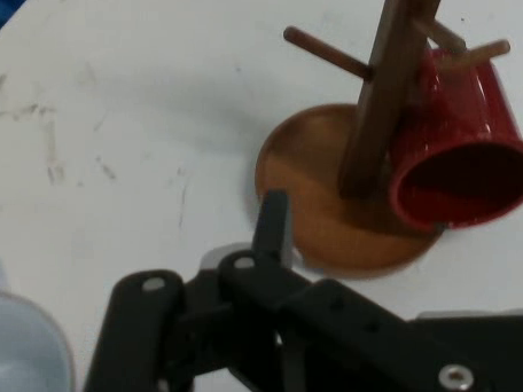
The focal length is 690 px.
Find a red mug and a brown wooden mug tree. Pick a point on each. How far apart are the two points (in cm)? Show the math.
Red mug: at (465, 167), depth: about 50.7 cm
Brown wooden mug tree: at (325, 155), depth: about 53.2 cm
Difference across the image: about 10.3 cm
Depth difference = 53.2 - 50.7 = 2.5 cm
Total distance = sqrt(difference across the image^2 + depth difference^2) = sqrt(10.3^2 + 2.5^2) = 10.6 cm
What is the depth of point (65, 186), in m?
0.505
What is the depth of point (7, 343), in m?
0.394
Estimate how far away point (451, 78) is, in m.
0.446
